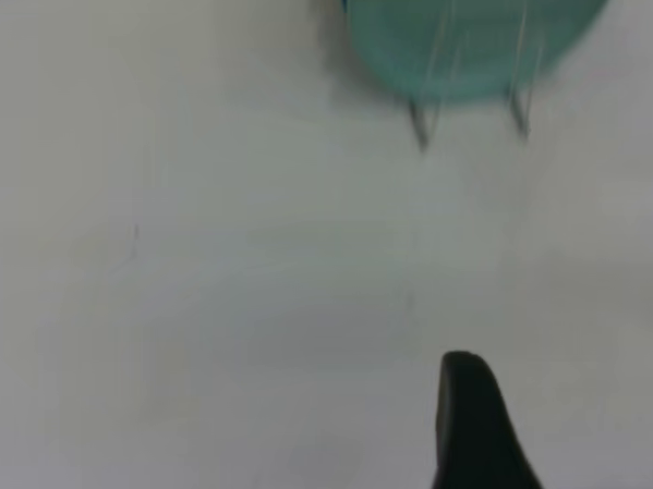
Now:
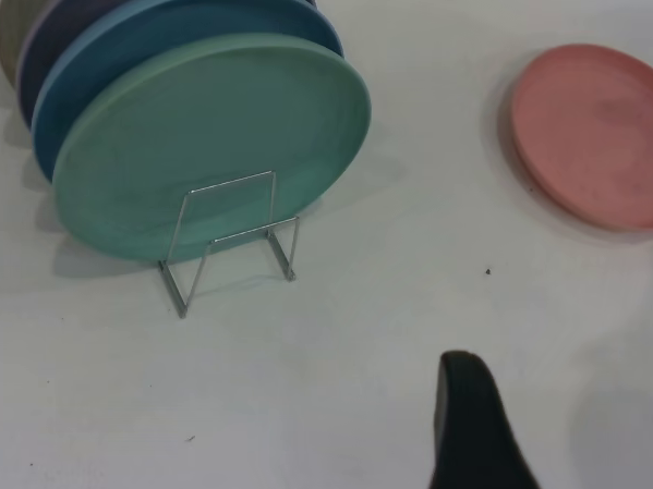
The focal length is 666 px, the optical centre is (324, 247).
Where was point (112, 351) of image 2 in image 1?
[364, 159]
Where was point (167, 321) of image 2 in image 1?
[410, 146]
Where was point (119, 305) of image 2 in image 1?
[373, 129]
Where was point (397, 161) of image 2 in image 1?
[644, 53]
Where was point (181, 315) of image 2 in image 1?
[422, 143]
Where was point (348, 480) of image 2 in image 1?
[555, 293]
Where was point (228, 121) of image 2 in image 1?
out of view
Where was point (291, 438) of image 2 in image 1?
[506, 249]
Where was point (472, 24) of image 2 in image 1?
out of view
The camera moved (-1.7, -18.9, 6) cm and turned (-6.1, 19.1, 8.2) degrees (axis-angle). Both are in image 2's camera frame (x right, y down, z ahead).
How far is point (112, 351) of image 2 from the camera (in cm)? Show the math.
Same point in image 1: (364, 159)
Lens distortion: small
With the camera's turn undone = (364, 159) rotated by (6.1, -19.1, -8.2) degrees = (117, 92)
Parallax in y = 92 - 351 = -259 px
Pixels from centre = 92 - 247 = -155 px
Depth = (focal length * move down - pixels from centre * move ahead) / parallax = (666 * (-18.9) - (-155) * 6) / (-259) = (-12587.4 - (-930)) / (-259) = -11657.4 / (-259) = 45.0 cm
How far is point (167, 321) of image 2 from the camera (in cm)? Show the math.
Same point in image 1: (410, 146)
Lens distortion: small
With the camera's turn undone = (410, 146) rotated by (6.1, -19.1, -8.2) degrees = (164, 74)
Parallax in y = 74 - 321 = -247 px
Pixels from centre = 74 - 247 = -173 px
Depth = (focal length * move down - pixels from centre * move ahead) / parallax = (666 * (-18.9) - (-173) * 6) / (-247) = (-12587.4 - (-1038)) / (-247) = -11549.4 / (-247) = 46.8 cm
